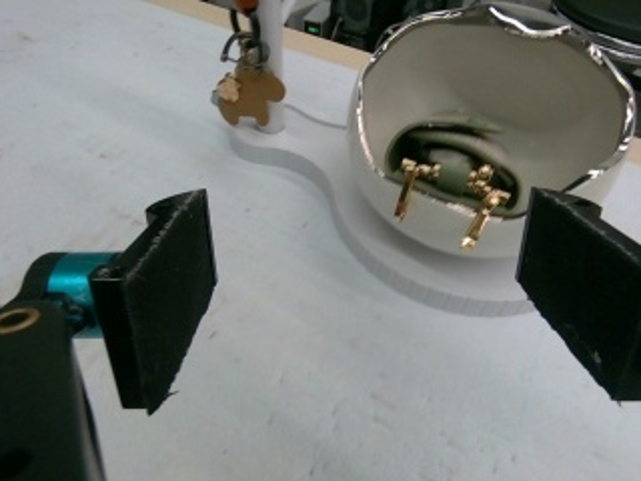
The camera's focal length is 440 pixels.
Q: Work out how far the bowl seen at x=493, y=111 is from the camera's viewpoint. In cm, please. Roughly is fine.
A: Roughly 26 centimeters.
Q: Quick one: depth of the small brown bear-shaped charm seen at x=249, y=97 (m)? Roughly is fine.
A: Roughly 0.29 meters.
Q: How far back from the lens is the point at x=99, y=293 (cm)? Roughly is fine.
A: Roughly 7 centimeters.
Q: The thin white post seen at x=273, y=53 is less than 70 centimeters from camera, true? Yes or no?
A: Yes.
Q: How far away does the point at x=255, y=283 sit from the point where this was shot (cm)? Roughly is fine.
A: Roughly 24 centimeters.
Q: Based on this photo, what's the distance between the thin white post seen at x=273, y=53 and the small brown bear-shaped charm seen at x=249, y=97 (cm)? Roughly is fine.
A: Roughly 3 centimeters.
